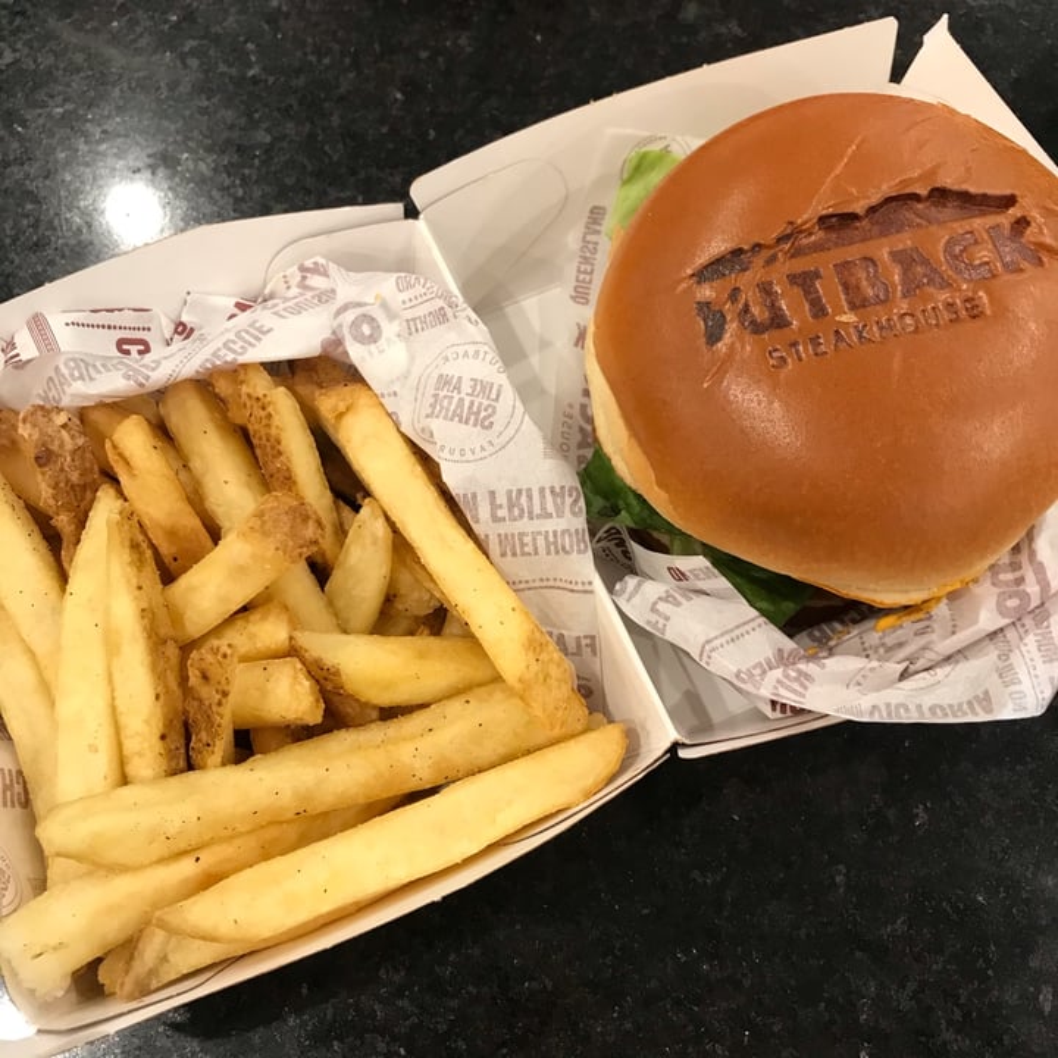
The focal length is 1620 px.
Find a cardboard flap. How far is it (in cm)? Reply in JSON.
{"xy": [548, 156], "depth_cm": 40.8}
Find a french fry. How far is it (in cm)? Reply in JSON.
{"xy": [297, 781], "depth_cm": 32.7}
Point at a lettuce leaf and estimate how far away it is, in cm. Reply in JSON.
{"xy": [681, 542], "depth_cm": 37.2}
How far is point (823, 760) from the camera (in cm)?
39.0
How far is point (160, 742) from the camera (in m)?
0.330
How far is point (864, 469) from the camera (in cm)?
31.5
